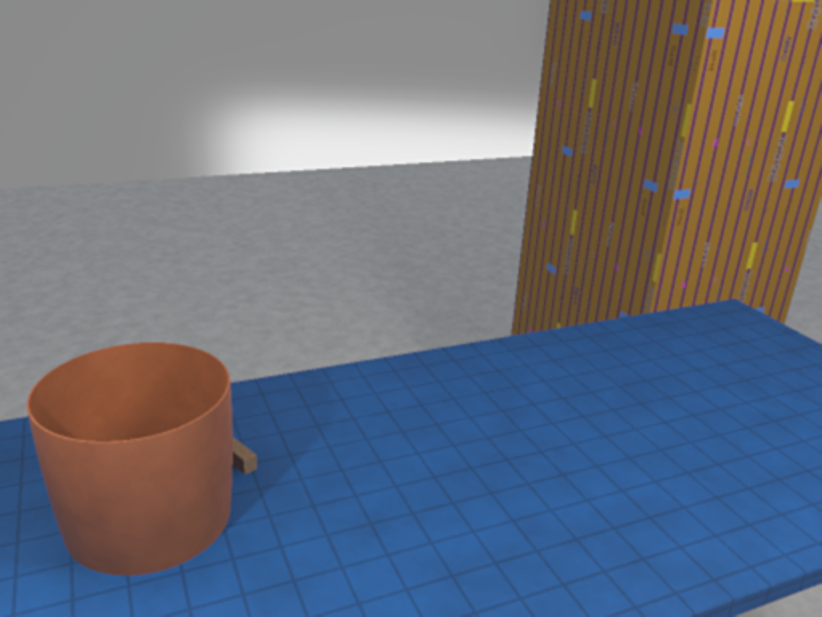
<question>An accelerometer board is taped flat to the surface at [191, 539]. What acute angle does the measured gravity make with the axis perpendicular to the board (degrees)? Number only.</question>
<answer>84</answer>
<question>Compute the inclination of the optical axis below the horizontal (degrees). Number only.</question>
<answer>25</answer>
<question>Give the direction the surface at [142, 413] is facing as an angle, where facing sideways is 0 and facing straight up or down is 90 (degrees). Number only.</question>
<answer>3</answer>
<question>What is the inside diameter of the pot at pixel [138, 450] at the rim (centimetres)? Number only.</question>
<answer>18.8</answer>
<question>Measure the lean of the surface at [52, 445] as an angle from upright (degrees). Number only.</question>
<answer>1</answer>
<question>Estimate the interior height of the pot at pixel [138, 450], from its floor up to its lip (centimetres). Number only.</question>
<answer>16.3</answer>
